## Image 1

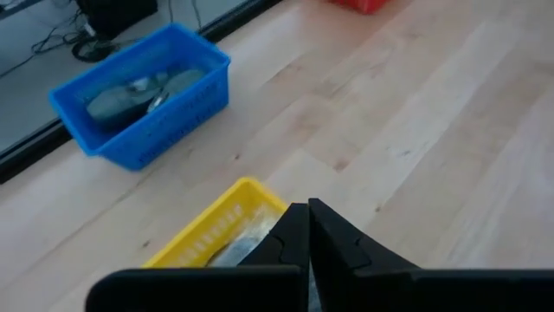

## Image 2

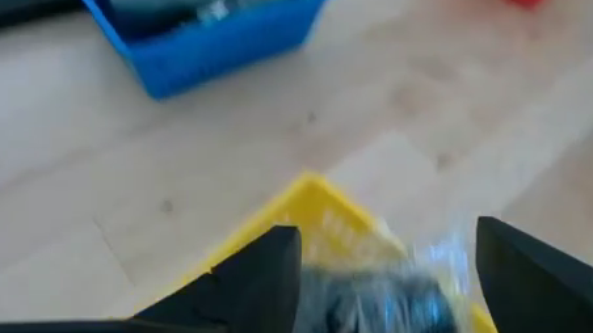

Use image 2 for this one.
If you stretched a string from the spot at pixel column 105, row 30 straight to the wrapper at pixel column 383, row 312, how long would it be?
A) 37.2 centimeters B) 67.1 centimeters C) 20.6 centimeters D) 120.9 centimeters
C

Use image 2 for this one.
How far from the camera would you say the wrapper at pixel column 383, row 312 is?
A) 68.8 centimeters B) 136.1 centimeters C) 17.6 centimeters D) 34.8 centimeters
C

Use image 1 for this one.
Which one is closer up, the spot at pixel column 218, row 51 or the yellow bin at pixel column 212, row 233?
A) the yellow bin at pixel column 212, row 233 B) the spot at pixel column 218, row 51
A

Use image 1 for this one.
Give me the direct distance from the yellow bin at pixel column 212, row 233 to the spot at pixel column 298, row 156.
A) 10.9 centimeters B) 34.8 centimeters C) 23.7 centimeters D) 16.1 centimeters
A

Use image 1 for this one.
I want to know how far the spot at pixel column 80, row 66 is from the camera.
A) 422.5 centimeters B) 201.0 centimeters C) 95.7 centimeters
B

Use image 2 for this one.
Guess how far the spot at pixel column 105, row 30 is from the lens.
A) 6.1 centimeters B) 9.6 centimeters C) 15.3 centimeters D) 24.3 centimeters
D

